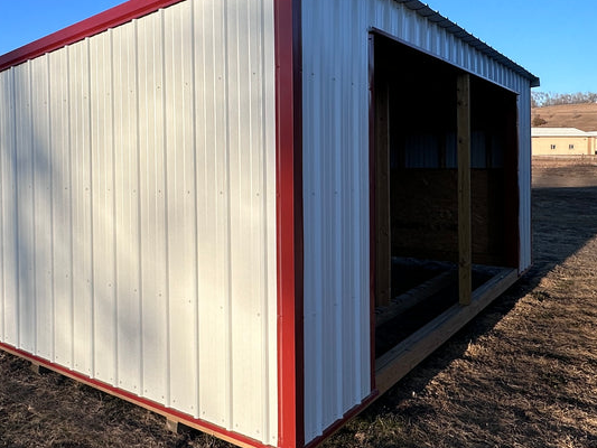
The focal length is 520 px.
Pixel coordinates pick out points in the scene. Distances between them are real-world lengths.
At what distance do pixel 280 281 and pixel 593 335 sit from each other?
434 cm

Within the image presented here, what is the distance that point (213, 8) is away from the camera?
2.95m

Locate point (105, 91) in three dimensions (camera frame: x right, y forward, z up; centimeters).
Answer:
(-143, 358, 98)

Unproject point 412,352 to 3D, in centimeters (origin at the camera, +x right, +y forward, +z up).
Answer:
(91, 484, -105)

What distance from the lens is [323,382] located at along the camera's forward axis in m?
3.30

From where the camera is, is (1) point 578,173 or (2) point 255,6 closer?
(2) point 255,6

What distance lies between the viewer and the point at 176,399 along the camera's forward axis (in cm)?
349

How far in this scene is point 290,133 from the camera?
9.16ft

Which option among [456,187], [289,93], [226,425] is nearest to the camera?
[289,93]

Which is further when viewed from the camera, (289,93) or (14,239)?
(14,239)

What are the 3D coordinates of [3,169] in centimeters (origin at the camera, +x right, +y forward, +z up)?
(-281, 455, 52)

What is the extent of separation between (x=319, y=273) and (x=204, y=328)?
0.80 meters

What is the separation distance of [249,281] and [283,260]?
283 millimetres

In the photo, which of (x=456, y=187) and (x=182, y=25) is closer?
(x=182, y=25)

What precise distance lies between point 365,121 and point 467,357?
2.77 m

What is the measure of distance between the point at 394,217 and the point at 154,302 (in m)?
7.13

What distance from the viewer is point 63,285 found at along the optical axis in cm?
412

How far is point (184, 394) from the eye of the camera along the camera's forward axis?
344 centimetres

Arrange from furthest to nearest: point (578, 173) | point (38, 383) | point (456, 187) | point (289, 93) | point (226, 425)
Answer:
point (578, 173)
point (456, 187)
point (38, 383)
point (226, 425)
point (289, 93)

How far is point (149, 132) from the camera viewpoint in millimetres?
3350

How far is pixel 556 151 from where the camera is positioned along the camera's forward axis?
59752 millimetres

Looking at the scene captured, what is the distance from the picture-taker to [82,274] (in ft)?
13.0

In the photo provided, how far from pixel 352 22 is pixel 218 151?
4.07ft
